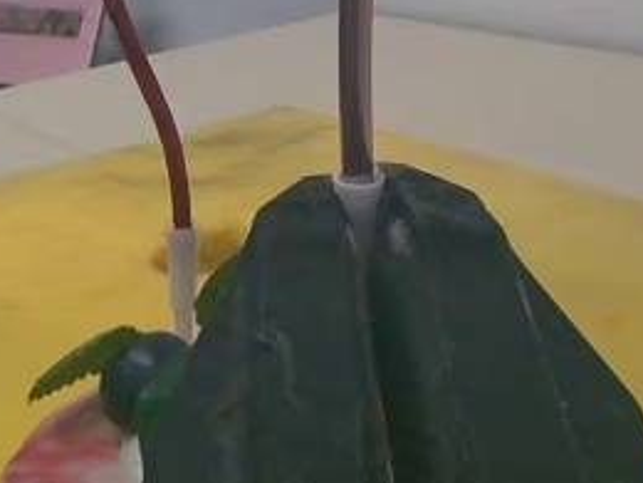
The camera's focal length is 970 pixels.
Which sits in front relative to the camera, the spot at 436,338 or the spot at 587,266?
The spot at 436,338.
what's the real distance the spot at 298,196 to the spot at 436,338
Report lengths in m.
Just about 0.023 meters.
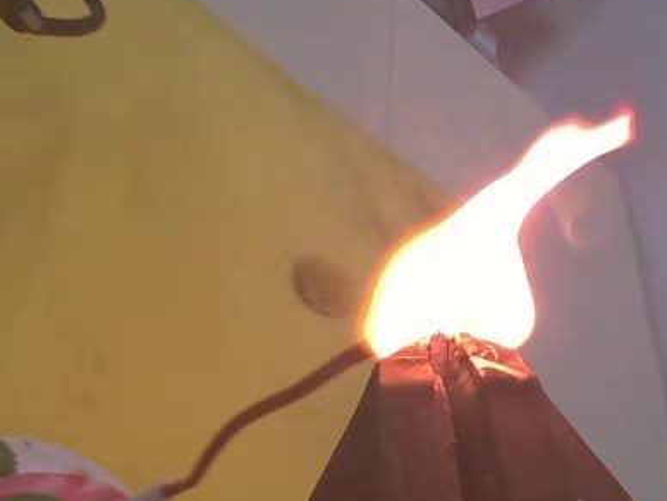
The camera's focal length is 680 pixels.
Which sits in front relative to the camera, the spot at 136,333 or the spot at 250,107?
The spot at 136,333.
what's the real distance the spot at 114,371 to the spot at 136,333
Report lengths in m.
Just about 0.020 meters.
